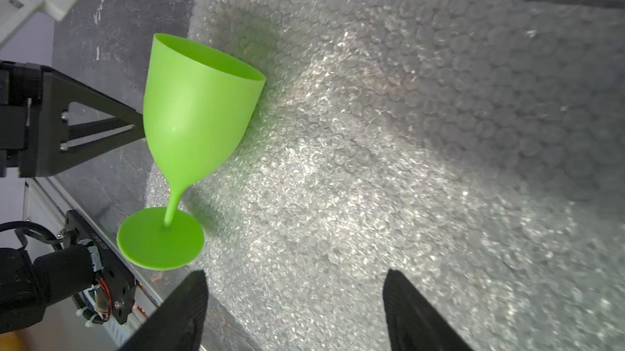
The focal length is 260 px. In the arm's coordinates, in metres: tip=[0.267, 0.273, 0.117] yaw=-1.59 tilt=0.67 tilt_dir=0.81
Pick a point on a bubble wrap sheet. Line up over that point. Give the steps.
Bubble wrap sheet: pixel (449, 150)
Where the gripper would land: (368, 212)
Error right in the image ≈ 0.049 m
Error up in the image ≈ 0.044 m
Image right, in the arm's axes = (cos(yaw), sin(yaw)) = (cos(-1.59), sin(-1.59)) = (-0.019, -1.000)
Image up, in the arm's axes = (-sin(yaw), cos(yaw)) = (1.000, -0.019)
Move = error right · image right + error up · image up = 0.049 · (-0.019, -1.000) + 0.044 · (1.000, -0.019) = (0.043, -0.050) m
Goal = tip + move = (0.267, 0.273) + (0.043, -0.050) = (0.310, 0.223) m
Length of the move = √(0.043² + (-0.050)²) = 0.066 m
Already lined up (within 0.02 m)? 0.066 ≥ 0.02, so no
